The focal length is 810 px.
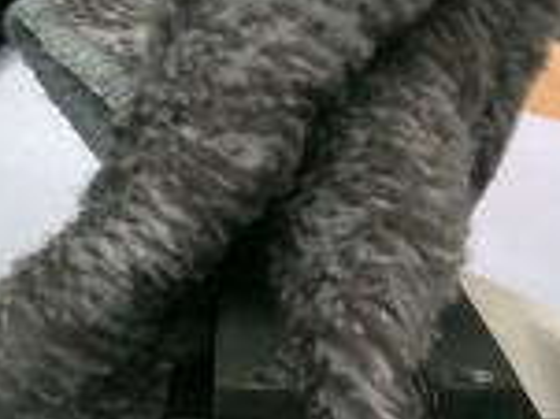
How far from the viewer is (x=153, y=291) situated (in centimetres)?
8.9

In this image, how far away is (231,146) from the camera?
8.5 centimetres

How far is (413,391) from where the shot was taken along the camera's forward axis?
8.0 cm

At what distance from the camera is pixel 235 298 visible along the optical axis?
0.304 feet

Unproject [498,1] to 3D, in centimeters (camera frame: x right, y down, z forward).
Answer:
(2.5, -2.4, 9.6)

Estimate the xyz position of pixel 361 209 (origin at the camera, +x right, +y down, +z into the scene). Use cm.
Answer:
(0.9, 0.0, 8.9)

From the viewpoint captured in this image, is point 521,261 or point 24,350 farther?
point 521,261

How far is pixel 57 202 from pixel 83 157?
3.6cm

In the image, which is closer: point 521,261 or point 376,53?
point 376,53

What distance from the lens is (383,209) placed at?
88mm

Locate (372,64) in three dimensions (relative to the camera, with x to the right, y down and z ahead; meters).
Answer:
(0.010, -0.016, 0.093)

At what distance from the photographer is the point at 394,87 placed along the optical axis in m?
0.092

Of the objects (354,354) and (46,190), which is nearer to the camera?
(354,354)

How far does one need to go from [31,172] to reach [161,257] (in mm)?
433

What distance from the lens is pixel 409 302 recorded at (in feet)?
0.278

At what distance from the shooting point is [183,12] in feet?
0.293

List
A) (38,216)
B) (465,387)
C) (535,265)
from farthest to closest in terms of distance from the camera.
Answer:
(38,216) → (535,265) → (465,387)

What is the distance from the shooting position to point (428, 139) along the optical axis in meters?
0.092

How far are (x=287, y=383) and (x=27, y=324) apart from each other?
0.106 feet

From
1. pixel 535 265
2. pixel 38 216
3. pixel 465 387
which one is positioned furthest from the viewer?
pixel 38 216

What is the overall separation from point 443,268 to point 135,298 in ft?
0.112

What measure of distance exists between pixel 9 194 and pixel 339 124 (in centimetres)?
43.0
